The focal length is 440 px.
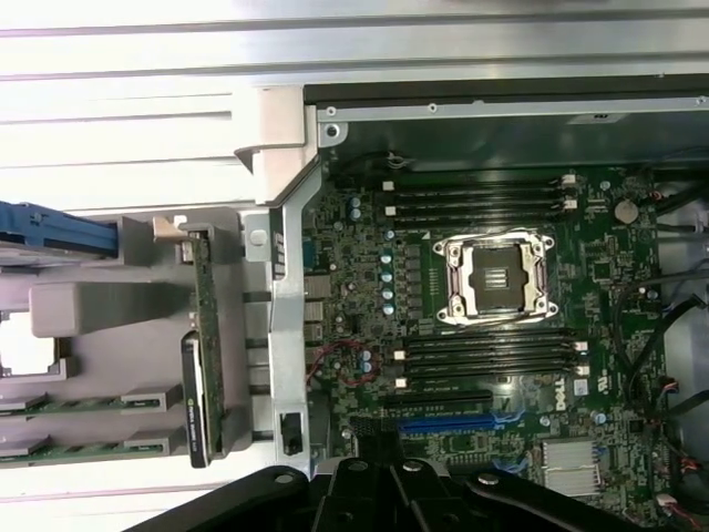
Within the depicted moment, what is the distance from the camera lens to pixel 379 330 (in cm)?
35.8

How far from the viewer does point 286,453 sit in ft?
0.670

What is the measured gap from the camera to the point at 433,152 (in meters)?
0.296

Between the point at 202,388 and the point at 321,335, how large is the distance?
0.096 meters

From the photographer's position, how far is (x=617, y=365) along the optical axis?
0.363 meters

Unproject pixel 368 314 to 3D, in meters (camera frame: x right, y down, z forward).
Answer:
(0.012, 0.035, 0.359)

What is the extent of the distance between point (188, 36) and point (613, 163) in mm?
380

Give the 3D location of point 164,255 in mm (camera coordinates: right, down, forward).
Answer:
(-160, -13, 368)

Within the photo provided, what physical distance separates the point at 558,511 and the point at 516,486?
1.2 centimetres

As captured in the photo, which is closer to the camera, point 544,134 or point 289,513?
point 289,513

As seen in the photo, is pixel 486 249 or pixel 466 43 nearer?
pixel 486 249

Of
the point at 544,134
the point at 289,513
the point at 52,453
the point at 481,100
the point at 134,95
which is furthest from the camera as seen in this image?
the point at 134,95

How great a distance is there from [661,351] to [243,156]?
36.9cm

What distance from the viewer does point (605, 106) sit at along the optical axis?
218mm

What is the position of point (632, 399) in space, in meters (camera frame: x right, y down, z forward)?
(0.228, 0.105, 0.354)

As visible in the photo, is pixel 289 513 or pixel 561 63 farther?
pixel 561 63

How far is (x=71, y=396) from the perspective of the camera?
0.362m

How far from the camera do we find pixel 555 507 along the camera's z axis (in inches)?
3.52

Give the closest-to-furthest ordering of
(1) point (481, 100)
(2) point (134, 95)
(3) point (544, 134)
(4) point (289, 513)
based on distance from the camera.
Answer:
(4) point (289, 513), (1) point (481, 100), (3) point (544, 134), (2) point (134, 95)

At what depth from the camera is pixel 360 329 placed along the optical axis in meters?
0.358

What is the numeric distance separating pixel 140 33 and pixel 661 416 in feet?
1.808

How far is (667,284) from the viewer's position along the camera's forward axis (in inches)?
14.24

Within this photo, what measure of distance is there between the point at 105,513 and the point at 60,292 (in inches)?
9.68
